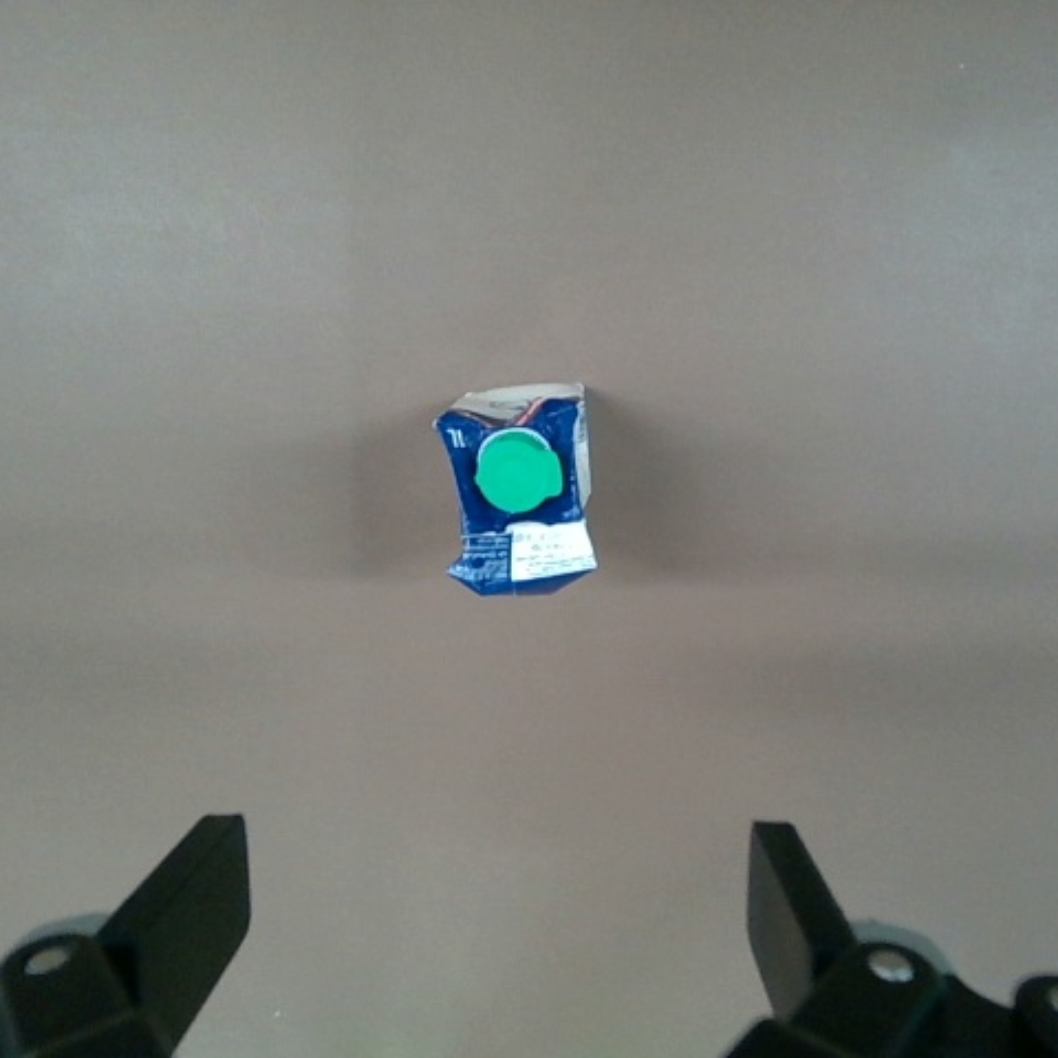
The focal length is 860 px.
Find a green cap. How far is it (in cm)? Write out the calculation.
Pixel: (521, 472)
Edge pixels: (498, 433), (535, 506)
Apparent size = √((535 - 498)² + (506 - 433)²) = 82 px
Real size ≈ 3.2 cm
Depth = focal length · real size / apparent size = 860 · 3.2 / 82 = 33.6 cm
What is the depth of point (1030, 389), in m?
0.529
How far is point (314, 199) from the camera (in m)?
0.508
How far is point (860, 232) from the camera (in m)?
0.510
